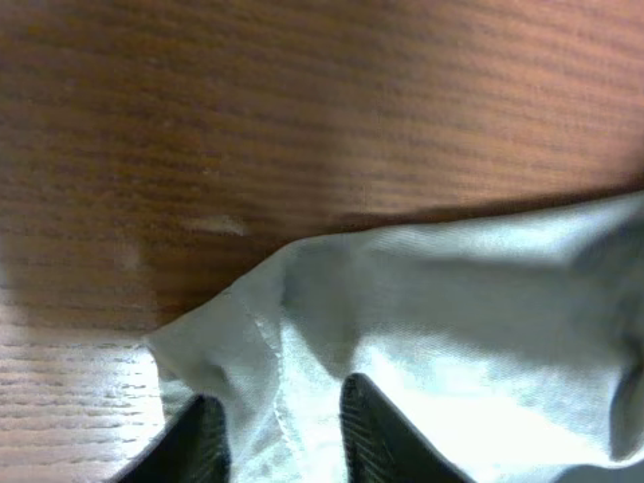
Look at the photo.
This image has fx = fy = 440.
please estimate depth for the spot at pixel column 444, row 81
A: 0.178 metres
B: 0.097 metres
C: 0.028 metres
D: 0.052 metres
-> B
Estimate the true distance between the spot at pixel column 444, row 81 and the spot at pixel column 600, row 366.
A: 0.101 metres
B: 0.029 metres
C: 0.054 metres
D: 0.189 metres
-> A
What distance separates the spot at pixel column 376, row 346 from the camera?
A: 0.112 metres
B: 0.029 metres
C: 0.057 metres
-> A
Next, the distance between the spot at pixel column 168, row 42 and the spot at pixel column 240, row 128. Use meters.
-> 0.020 metres.
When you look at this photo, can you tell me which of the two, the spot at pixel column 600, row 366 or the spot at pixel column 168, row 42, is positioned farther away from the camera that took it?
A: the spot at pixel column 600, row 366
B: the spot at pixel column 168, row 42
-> A
